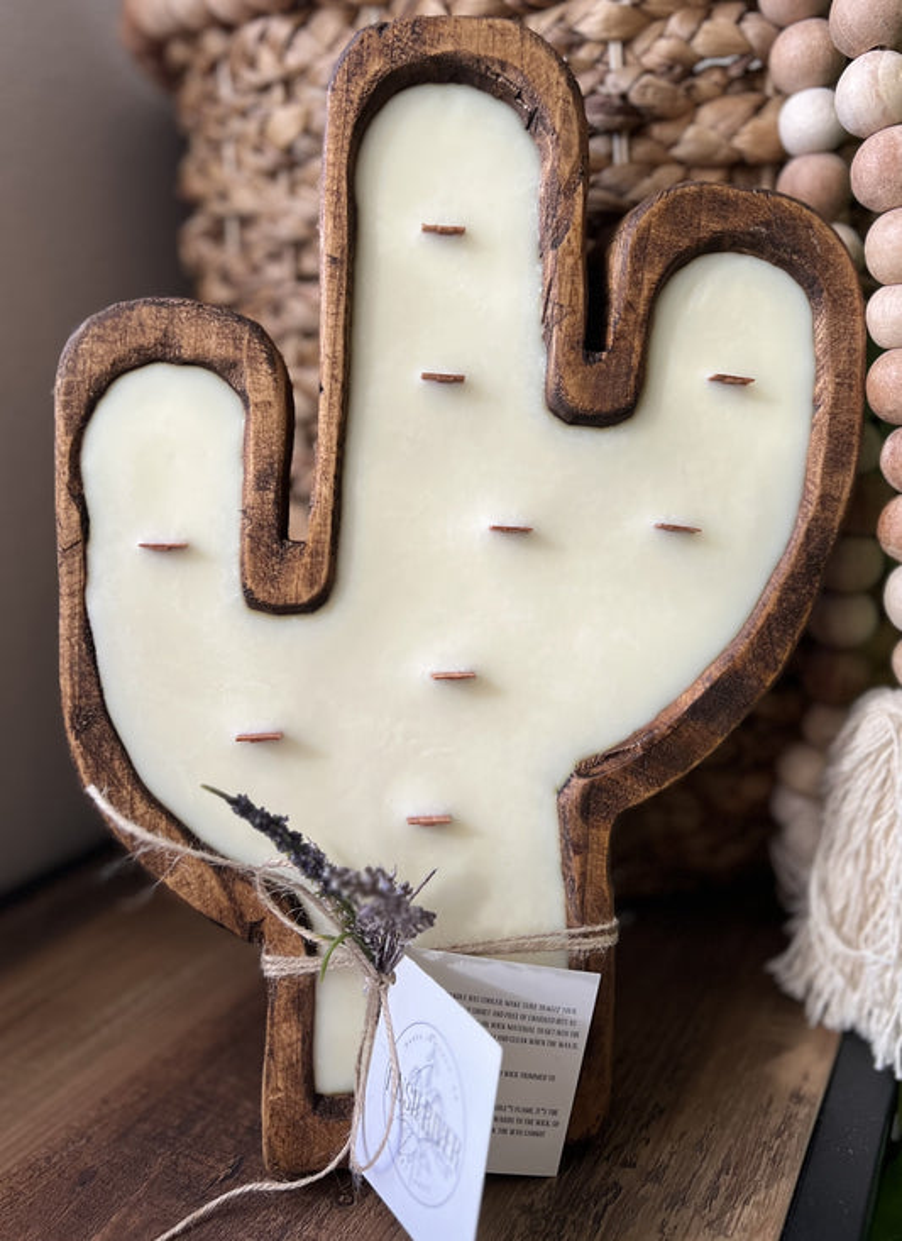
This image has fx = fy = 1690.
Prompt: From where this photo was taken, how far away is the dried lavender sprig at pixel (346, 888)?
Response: It's about 46.6 centimetres away.

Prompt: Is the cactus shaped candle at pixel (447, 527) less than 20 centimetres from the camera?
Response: no

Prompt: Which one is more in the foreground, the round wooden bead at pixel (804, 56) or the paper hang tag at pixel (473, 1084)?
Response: Pretty sure it's the paper hang tag.

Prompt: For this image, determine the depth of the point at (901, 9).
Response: Maybe 54.5 centimetres.

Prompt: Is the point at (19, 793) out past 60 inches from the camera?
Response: no

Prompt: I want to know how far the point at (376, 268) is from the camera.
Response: About 52.1 centimetres from the camera.

